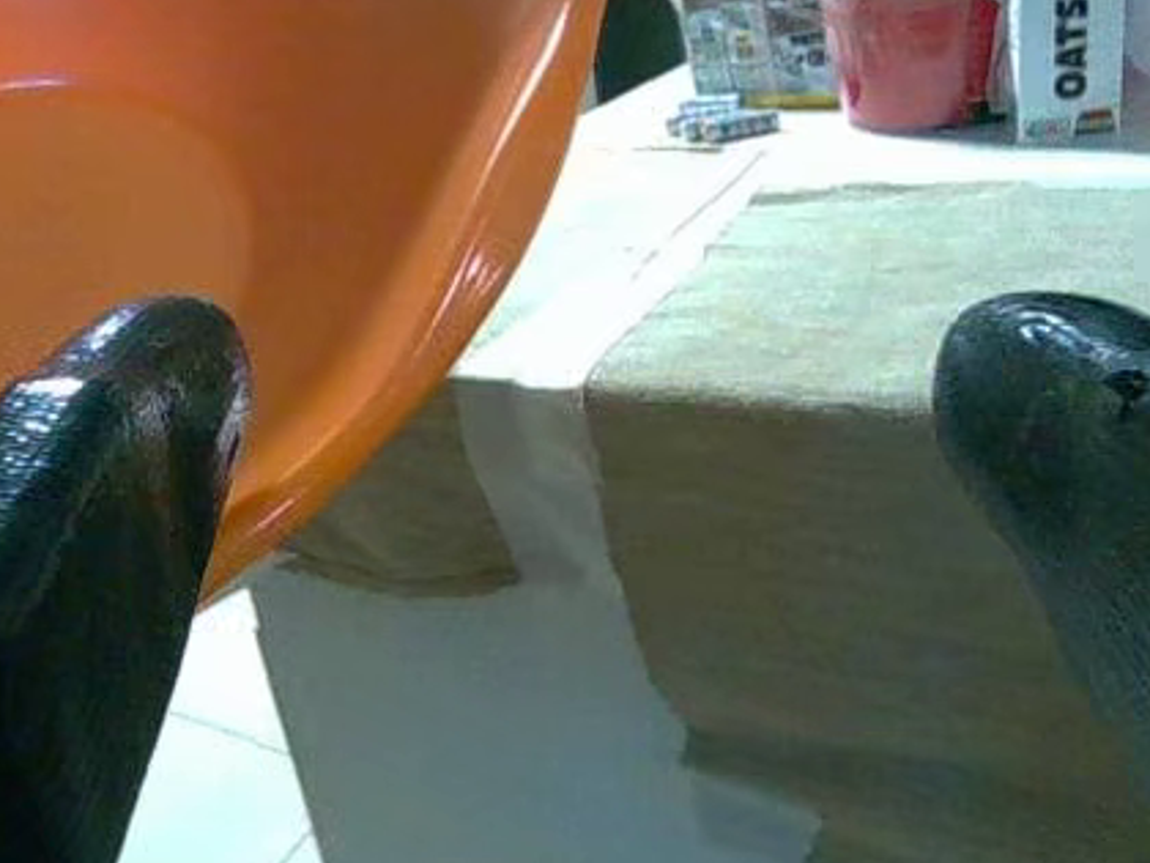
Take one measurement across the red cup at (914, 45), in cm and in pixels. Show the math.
Physical size ~ 8.4 cm
Opposite edges: (834, 59), (991, 33)
Size in the image = sqrt((991 - 834)**2 + (59 - 33)**2) = 159 px
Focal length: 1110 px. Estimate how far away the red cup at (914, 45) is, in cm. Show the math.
Depth = focal length * physical size / size in the image = 1110 * 8.4 / 159 = 58.6 cm
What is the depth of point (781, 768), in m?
0.367
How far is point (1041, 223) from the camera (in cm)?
41.3
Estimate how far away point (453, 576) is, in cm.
40.1
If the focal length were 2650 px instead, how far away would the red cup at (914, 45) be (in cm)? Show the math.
Depth = focal length * physical size / size in the image = 2650 * 8.4 / 159 = 140.0 cm
